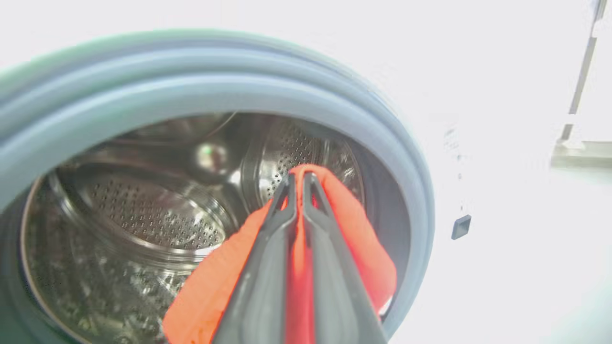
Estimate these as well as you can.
The spot at pixel column 455, row 253 appears at a camera distance of 0.242 m.
The spot at pixel column 465, row 228 sits 0.235 m from the camera.
The Euclidean distance from the spot at pixel column 465, row 228 to the spot at pixel column 455, row 253 measures 0.029 m.
